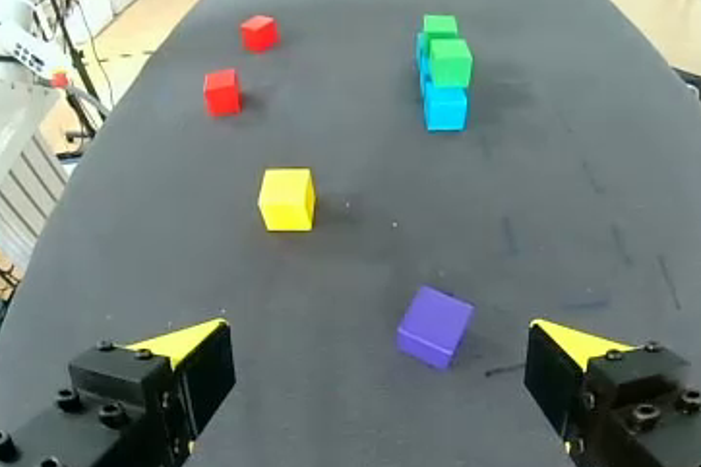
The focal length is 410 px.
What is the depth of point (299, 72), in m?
0.400
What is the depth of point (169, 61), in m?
0.435
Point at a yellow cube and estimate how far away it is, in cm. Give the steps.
Pixel: (289, 196)
Edge pixels: (286, 169), (286, 229)
Size in pixels = 229 - 169 = 60 px
Actual size ≈ 4.0 cm
Depth = focal length × actual size / size in pixels = 410 × 4.0 / 60 = 27.3 cm
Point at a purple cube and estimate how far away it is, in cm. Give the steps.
Pixel: (434, 322)
Edge pixels: (406, 314), (459, 339)
Size in pixels = √((459 - 406)² + (339 - 314)²) = 59 px
Actual size ≈ 2.9 cm
Depth = focal length × actual size / size in pixels = 410 × 2.9 / 59 = 20.2 cm
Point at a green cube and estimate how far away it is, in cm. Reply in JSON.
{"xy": [448, 53], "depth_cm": 31.1}
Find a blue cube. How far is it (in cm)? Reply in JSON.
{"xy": [444, 101], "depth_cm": 31.9}
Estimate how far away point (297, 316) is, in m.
0.228
